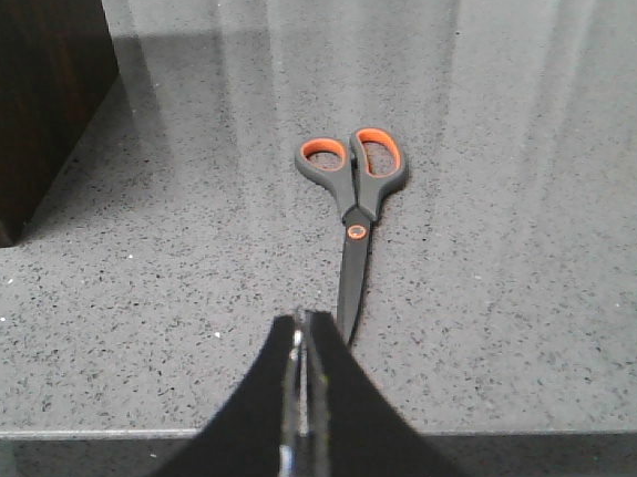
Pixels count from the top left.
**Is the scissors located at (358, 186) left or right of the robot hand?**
right

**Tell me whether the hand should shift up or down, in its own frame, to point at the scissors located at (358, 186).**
down

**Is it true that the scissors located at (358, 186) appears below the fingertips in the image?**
no

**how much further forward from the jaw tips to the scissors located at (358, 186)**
246 millimetres

